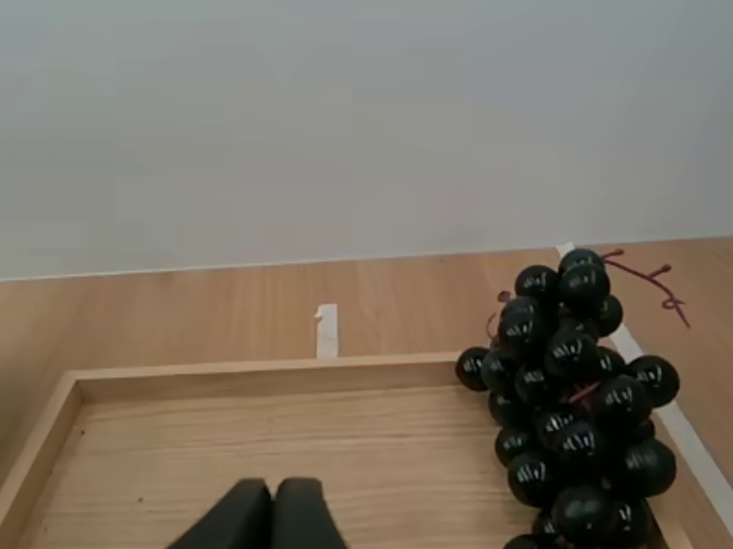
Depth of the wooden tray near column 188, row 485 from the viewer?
Around 301 mm.
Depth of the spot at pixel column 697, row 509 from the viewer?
Around 287 mm.
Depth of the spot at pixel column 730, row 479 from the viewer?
Around 301 mm.
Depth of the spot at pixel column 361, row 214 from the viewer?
Around 482 mm.
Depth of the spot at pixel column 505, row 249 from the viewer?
Around 499 mm.
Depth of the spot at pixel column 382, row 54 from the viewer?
Around 431 mm.
